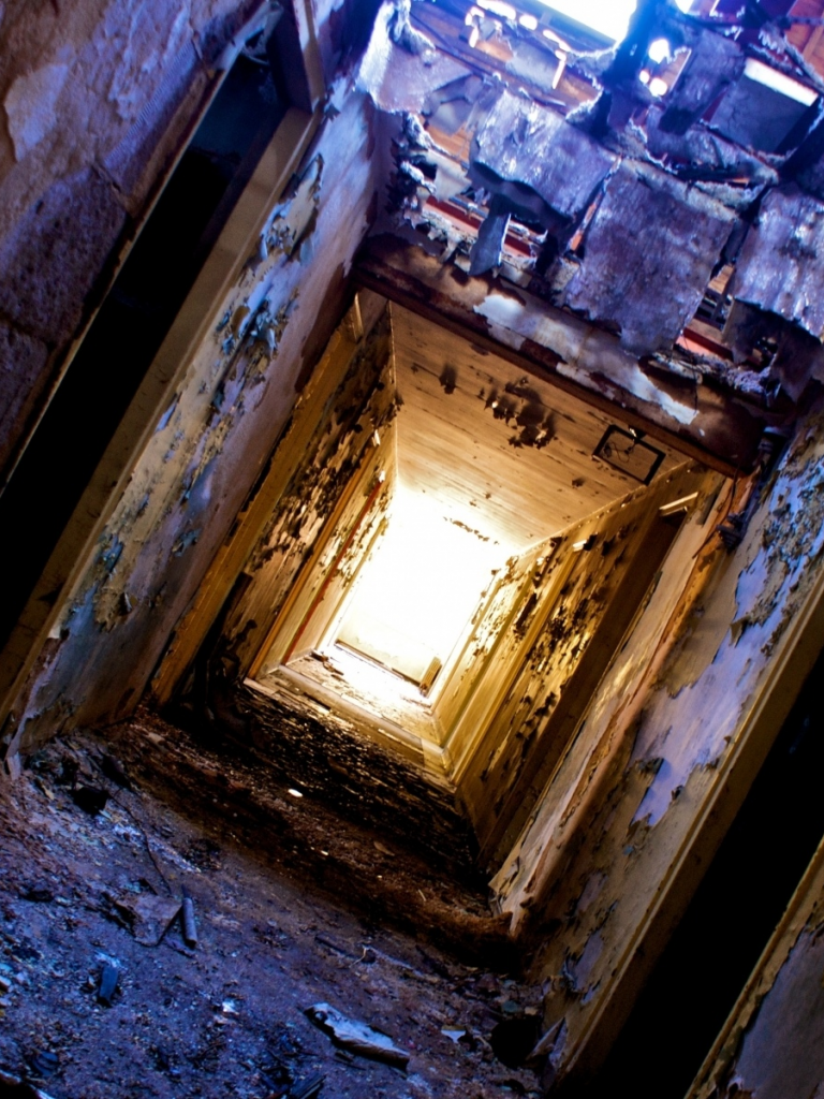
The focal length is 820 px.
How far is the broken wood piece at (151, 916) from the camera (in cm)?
249.4
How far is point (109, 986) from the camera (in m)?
2.05
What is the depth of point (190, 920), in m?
2.58
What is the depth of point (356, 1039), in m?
2.38
